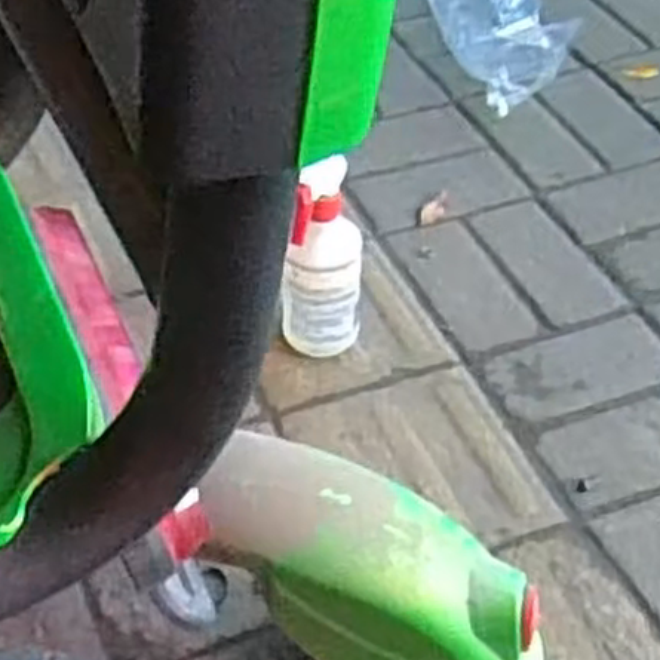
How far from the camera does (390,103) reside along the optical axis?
137.2 centimetres

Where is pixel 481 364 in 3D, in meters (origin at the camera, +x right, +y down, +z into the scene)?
(0.145, 0.033, 1.049)

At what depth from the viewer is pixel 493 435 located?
0.99 m

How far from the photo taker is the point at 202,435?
0.694ft

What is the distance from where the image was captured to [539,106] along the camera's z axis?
1.34 metres

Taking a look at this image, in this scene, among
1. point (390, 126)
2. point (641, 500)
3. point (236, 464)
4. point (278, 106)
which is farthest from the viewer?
point (390, 126)

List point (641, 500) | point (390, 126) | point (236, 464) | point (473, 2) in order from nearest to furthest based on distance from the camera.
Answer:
1. point (236, 464)
2. point (641, 500)
3. point (390, 126)
4. point (473, 2)

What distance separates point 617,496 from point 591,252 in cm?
32.6

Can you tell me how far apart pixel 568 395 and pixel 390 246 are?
0.26 meters

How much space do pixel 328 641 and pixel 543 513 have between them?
0.945 feet

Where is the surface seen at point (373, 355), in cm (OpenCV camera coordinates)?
(4.1, 2.4, 103.7)

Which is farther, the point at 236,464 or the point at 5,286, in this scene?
the point at 236,464

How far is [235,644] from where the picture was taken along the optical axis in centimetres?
82.7

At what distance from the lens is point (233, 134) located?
15.1 centimetres

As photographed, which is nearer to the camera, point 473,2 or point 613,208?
point 613,208

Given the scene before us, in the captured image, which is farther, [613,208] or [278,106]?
[613,208]

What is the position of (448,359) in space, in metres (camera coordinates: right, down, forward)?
(0.114, 0.029, 1.049)

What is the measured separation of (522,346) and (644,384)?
119 mm

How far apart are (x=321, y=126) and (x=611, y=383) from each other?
0.92m

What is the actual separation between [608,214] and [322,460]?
646 millimetres

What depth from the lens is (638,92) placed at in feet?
4.55

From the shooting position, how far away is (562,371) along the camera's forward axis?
3.423 ft

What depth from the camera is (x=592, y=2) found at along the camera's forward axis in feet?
5.08
